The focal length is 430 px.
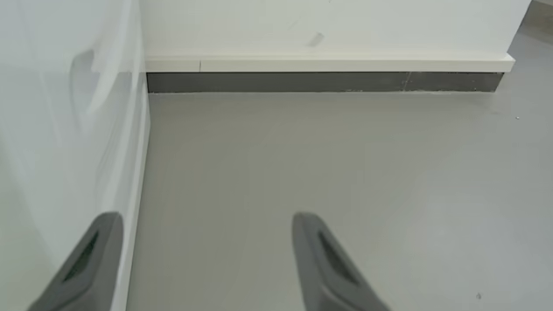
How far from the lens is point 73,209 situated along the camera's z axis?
27.2cm

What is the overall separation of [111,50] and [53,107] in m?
0.212

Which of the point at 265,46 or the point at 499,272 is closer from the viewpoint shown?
the point at 499,272

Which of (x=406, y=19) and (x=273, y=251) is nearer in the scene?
(x=273, y=251)

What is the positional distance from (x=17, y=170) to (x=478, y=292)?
0.555 m

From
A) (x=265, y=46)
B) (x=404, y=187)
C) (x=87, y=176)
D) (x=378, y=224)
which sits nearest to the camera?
(x=87, y=176)

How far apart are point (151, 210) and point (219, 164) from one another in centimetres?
14.2

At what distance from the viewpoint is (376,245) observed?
0.606 meters

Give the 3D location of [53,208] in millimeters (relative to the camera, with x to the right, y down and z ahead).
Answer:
(-129, 30, 231)

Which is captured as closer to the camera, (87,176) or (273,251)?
(87,176)

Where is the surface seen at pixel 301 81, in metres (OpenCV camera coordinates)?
(0.042, -0.139, 0.856)

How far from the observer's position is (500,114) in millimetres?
886

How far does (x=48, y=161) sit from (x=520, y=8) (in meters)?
0.852

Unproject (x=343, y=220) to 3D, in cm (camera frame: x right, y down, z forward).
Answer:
(9.3, 9.3, 63.5)

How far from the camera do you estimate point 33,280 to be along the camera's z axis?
241 millimetres

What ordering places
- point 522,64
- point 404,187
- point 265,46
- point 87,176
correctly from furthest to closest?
1. point 522,64
2. point 265,46
3. point 404,187
4. point 87,176

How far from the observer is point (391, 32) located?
0.821m

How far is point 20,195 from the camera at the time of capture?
196mm

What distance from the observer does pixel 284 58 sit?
81.1 cm

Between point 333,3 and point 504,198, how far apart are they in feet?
1.342

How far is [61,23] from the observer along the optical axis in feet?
0.873

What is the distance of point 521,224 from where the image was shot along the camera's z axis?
669 millimetres

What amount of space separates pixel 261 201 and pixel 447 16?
46.7 cm
